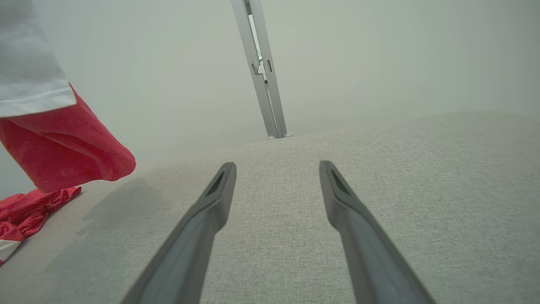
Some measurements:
What depth would a depth sensor at the camera report for pixel (171, 34)? I need it in millimeters. Tell me briefly. In camera coordinates, pixel (171, 34) has a depth of 657 millimeters.
Pixel (349, 122) — depth? I need it in millimeters. Tell me briefly. Looking through the camera, pixel (349, 122) is about 720 millimeters away.
What distance is pixel (503, 166) from the camera at? I need it in millimeters. Use a full sentence. As far as I can tell, pixel (503, 166) is 250 millimeters from the camera.
How far is pixel (264, 158) from where the picture was taken? I need it in millimeters. Use a full sentence. Seen from the camera, pixel (264, 158) lies at a depth of 393 millimeters.
For this photo, is pixel (357, 232) or pixel (307, 140) closer to the camera? Use a full sentence. Measured from the camera, the closer of pixel (357, 232) and pixel (307, 140) is pixel (357, 232).
How far back from the lens is pixel (440, 280)? I need it in millimeters. Tell me briefly. Pixel (440, 280) appears at a camera distance of 165 millimeters.
